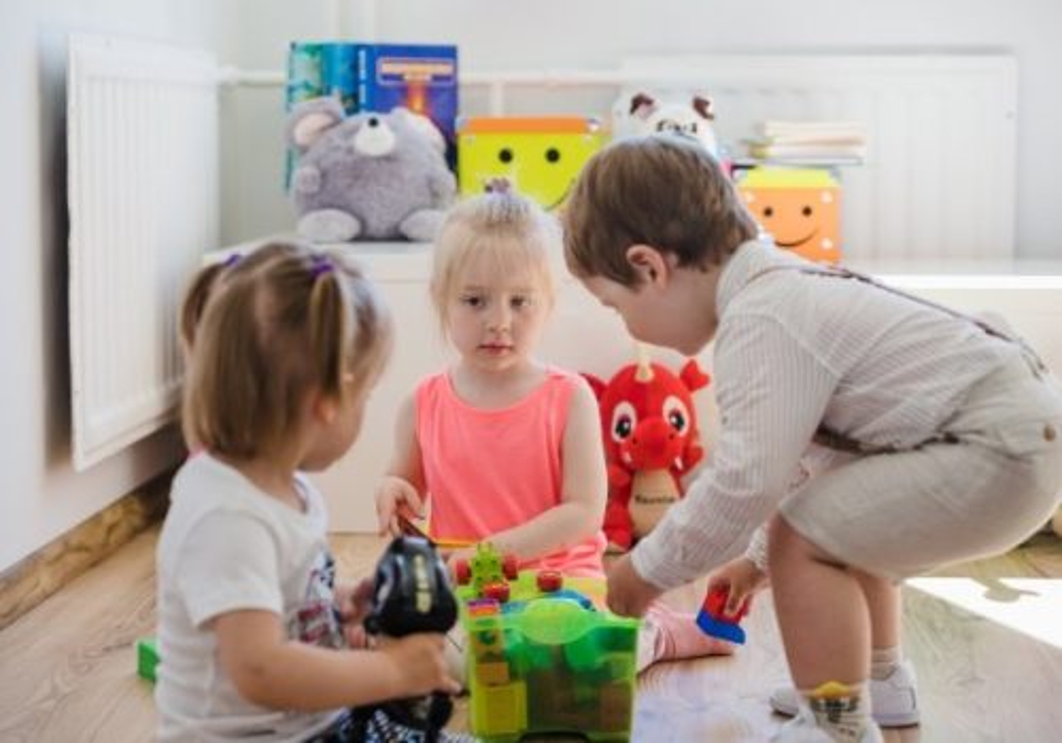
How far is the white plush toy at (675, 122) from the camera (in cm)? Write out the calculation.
Edges: (611, 112), (716, 132)
Physical size ≈ 18.9 cm
Size in pixels = √((716 - 611)² + (132 - 112)²) = 107 px
Focal length ≈ 1630 px
Depth = focal length × physical size / size in pixels = 1630 × 18.9 / 107 = 287.9 cm
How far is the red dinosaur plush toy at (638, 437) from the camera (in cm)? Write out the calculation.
Edges: (695, 359), (612, 551)
Physical size ≈ 33.1 cm
Size in pixels = √((695 - 612)² + (551 - 359)²) = 209 px
Depth = focal length × physical size / size in pixels = 1630 × 33.1 / 209 = 258.1 cm
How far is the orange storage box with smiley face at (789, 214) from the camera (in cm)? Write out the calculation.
Edges: (737, 186), (840, 186)
Physical size ≈ 18.0 cm
Size in pixels = 840 - 737 = 103 px
Depth = focal length × physical size / size in pixels = 1630 × 18.0 / 103 = 284.9 cm
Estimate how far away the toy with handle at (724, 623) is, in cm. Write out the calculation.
Edges: (723, 586), (723, 641)
Physical size ≈ 6.0 cm
Size in pixels = 641 - 586 = 55 px
Depth = focal length × physical size / size in pixels = 1630 × 6.0 / 55 = 177.8 cm
